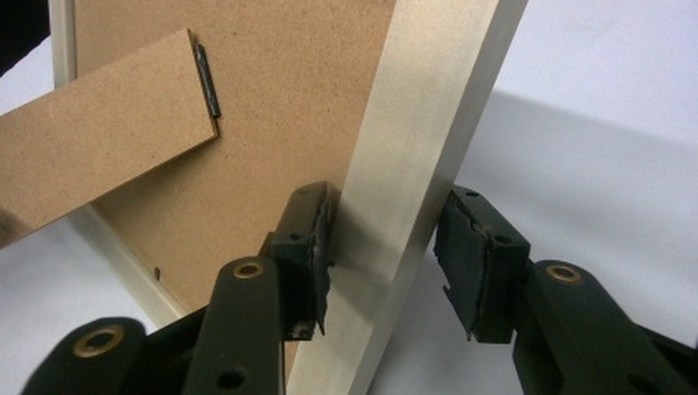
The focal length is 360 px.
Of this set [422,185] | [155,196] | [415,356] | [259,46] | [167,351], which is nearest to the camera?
[167,351]

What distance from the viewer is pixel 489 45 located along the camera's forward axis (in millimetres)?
73

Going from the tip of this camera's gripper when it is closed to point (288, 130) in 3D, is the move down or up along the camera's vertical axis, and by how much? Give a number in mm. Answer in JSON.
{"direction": "up", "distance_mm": 29}

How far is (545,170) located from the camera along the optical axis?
0.602ft

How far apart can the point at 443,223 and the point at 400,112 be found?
31mm

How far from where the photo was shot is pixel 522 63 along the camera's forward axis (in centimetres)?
22.0

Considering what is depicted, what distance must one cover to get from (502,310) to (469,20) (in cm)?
6.0

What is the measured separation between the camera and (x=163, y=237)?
0.201 meters

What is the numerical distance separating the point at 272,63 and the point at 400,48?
0.195ft

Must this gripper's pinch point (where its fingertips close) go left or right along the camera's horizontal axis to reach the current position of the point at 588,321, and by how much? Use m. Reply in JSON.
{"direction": "right", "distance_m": 0.029}

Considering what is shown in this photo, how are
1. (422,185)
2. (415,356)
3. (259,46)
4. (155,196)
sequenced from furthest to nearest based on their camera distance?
(155,196)
(415,356)
(259,46)
(422,185)

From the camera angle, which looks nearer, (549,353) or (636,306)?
(549,353)

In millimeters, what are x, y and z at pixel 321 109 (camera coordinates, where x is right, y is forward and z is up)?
(-8, 108, 27)

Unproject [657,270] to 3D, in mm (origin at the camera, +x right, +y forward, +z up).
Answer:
(130, 149, -31)

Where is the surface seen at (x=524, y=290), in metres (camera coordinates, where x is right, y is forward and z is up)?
(0.034, 0.070, -0.018)

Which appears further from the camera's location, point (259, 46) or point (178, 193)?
point (178, 193)

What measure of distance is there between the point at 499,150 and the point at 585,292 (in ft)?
0.481

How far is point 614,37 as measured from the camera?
0.210 meters

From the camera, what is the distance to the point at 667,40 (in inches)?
7.83

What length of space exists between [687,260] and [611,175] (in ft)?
0.153

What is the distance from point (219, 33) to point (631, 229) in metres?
0.199

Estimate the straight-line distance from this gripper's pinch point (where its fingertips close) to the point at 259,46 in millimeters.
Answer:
75

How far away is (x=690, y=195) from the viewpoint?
159 millimetres

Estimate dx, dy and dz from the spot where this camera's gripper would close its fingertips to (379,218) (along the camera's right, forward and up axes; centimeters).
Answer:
(-0.1, -2.2, 0.1)

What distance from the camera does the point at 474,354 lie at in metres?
0.154

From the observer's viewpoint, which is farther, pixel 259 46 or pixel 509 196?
pixel 509 196

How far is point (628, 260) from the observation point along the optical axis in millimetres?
154
